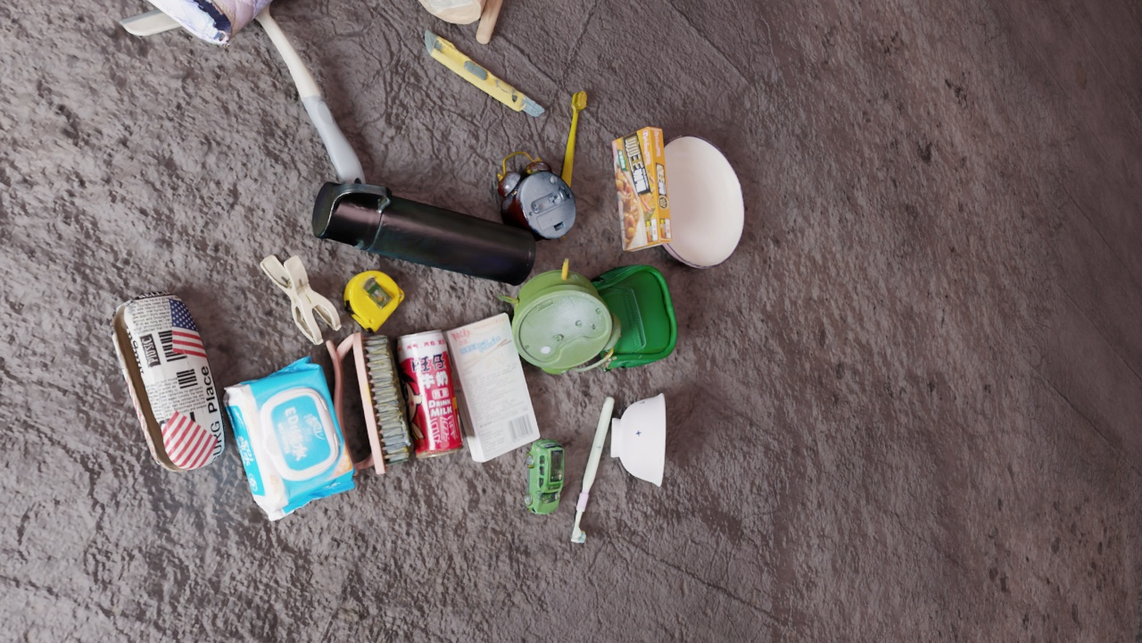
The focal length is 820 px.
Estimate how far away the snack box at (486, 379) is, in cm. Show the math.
Edges: (473, 322), (508, 452)
Physical size across the line of sight ~ 15.6 cm
Size in the image = sqrt((508 - 473)**2 + (452 - 322)**2) = 135 px
Depth = focal length * physical size / size in the image = 820 * 15.6 / 135 = 94.8 cm
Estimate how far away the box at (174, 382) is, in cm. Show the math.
Edges: (143, 295), (196, 469)
Physical size across the line of sight ~ 16.2 cm
Size in the image = sqrt((196 - 143)**2 + (469 - 295)**2) = 182 px
Depth = focal length * physical size / size in the image = 820 * 16.2 / 182 = 73.0 cm
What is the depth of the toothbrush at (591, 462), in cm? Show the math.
Edges: (608, 396), (576, 543)
Physical size across the line of sight ~ 19.1 cm
Size in the image = sqrt((608 - 576)**2 + (543 - 396)**2) = 150 px
Depth = focal length * physical size / size in the image = 820 * 19.1 / 150 = 104.4 cm
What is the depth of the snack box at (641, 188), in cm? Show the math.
Edges: (636, 131), (647, 248)
Physical size across the line of sight ~ 15.7 cm
Size in the image = sqrt((647 - 636)**2 + (248 - 131)**2) = 118 px
Depth = focal length * physical size / size in the image = 820 * 15.7 / 118 = 109.1 cm
